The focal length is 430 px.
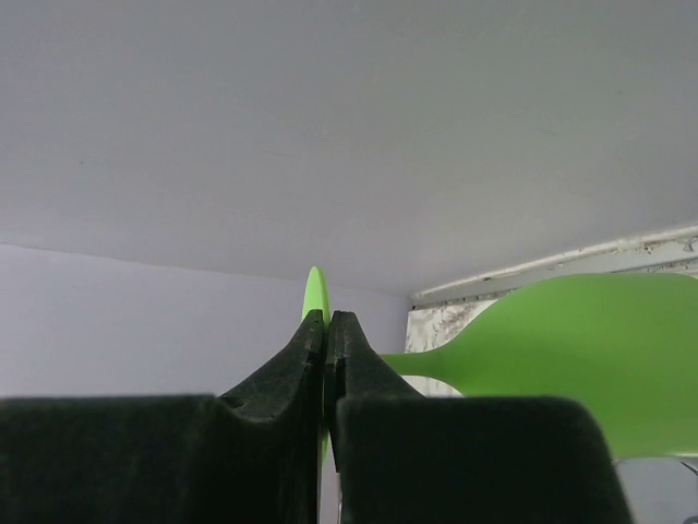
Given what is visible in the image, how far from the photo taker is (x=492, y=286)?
2.028 ft

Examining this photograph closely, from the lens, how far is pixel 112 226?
0.617 m

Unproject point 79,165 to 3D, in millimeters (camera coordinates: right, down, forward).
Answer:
(-248, -90, 388)

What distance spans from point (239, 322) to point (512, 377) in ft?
2.706

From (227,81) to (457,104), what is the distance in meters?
0.125

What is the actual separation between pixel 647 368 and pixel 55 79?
1.080ft

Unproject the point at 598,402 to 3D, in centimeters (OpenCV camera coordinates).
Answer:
(8.6, 4.8, 14.8)

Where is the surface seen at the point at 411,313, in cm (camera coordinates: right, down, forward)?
(13.1, 10.8, 93.1)

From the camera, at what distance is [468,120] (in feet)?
0.793

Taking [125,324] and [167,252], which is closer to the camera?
[167,252]

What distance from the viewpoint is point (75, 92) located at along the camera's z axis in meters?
0.263

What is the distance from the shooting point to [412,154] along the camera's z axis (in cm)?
29.2

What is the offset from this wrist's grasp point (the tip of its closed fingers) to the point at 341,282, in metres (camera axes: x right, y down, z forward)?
(-0.013, 0.020, 0.769)

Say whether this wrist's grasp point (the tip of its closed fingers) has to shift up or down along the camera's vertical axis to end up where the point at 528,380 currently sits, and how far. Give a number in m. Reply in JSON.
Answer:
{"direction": "down", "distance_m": 0.023}

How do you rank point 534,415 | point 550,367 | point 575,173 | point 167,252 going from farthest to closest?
point 167,252
point 575,173
point 550,367
point 534,415

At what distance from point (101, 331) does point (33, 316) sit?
13.4cm

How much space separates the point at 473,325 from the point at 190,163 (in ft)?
0.914

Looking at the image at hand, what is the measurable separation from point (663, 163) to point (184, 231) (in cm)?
54.5

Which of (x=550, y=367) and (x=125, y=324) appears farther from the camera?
(x=125, y=324)

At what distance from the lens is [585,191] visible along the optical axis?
31.4 centimetres

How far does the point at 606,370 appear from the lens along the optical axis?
5.81 inches

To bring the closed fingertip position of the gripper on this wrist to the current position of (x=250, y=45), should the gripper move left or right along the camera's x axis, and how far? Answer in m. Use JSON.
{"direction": "left", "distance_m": 0.041}

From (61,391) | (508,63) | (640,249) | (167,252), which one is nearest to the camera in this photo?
(508,63)

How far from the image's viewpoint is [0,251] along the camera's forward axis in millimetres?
858

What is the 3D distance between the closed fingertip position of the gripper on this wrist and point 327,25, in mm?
124

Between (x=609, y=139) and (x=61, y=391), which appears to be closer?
(x=609, y=139)

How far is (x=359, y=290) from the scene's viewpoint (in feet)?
3.227
